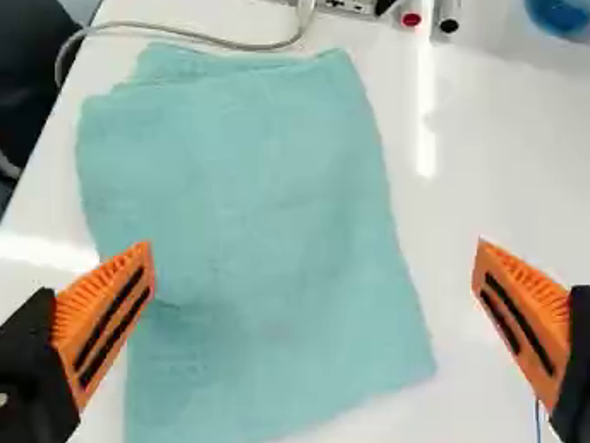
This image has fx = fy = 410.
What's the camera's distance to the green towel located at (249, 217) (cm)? About 24.4 cm.
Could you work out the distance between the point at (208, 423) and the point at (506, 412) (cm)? I'd say 17.7 cm.
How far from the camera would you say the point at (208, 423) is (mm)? I'd say 216 mm.
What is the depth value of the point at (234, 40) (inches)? Around 12.2 in.
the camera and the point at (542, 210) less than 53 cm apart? Yes.
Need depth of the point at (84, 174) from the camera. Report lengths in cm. That's 24.7 cm.
